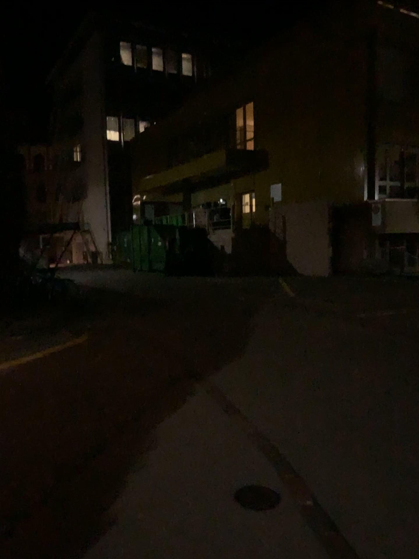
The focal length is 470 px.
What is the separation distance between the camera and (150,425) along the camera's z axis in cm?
373

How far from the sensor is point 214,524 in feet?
8.06

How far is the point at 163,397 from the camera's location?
441 cm

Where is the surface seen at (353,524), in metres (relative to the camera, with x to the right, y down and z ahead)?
(0.76, 1.32, 2.45)

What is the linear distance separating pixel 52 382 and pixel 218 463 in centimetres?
248

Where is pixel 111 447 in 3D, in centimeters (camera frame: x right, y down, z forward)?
(-70, 125, 333)

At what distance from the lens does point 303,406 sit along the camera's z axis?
417 centimetres

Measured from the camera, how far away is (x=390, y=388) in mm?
4594

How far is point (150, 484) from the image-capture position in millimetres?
2824

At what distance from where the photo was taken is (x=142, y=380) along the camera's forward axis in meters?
4.96

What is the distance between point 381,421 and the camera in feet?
12.5

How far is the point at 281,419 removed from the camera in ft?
12.7

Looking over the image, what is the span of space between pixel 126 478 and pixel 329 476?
1274 mm

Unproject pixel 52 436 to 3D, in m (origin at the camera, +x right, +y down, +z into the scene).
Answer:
(-1.17, 1.23, 3.50)
